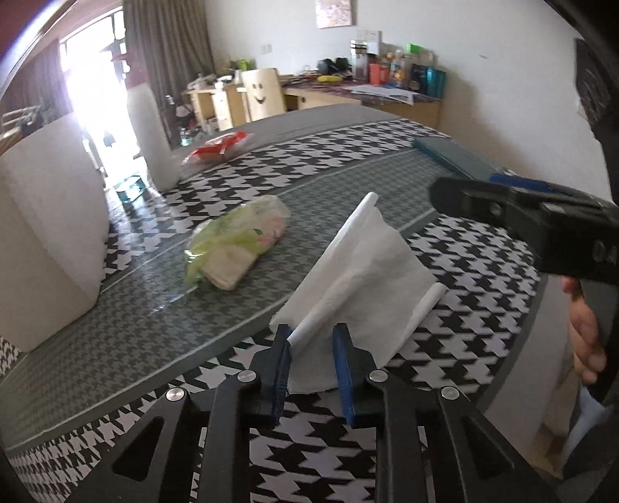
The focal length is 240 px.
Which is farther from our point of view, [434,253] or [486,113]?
[486,113]

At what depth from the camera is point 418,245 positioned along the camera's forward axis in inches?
6.75

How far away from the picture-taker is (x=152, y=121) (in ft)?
0.603

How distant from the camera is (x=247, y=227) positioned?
0.518 feet

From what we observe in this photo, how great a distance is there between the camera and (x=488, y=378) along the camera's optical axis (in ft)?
0.336

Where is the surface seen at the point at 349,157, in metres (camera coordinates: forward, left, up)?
(0.268, -0.047, 0.138)

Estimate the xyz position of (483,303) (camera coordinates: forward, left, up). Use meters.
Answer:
(0.135, -0.122, -0.024)

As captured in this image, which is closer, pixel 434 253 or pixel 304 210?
pixel 434 253

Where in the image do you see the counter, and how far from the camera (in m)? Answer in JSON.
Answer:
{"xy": [394, 173], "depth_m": 0.243}

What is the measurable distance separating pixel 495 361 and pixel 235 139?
0.368 m

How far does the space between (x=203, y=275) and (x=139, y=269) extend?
8.6cm

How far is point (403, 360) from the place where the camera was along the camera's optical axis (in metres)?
0.118

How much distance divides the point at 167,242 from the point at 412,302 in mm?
206

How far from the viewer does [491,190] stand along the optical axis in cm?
7.2

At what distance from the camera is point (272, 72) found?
70.8 cm

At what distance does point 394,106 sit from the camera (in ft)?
1.905

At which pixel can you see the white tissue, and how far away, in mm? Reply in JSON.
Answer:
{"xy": [364, 267], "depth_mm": 131}

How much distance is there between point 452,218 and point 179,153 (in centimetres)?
42.3

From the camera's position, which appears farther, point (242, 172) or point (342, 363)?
point (242, 172)
